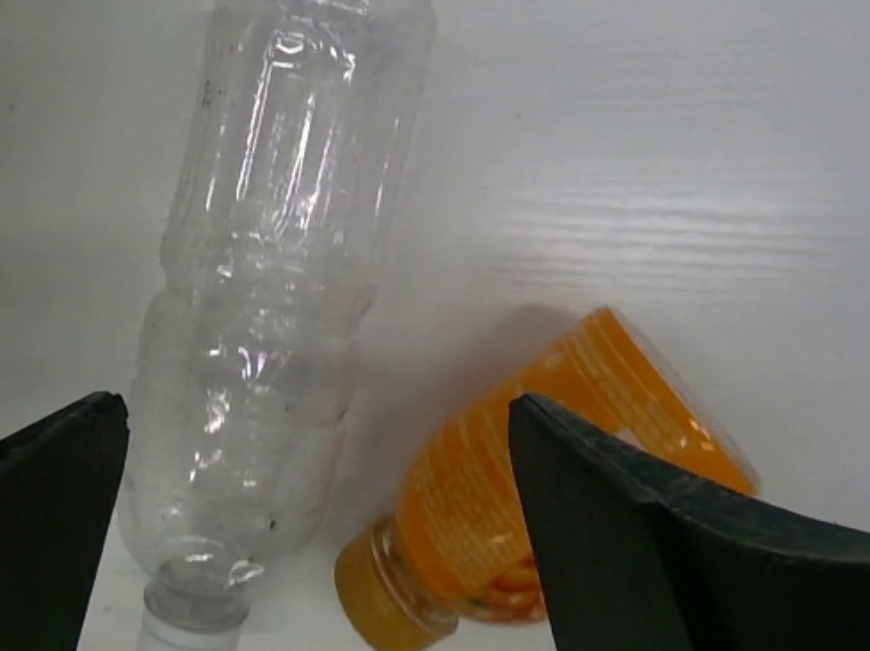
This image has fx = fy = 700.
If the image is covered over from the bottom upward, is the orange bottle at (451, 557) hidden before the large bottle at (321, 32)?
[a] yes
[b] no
a
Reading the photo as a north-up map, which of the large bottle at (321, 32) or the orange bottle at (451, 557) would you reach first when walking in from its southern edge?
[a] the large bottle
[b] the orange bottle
b
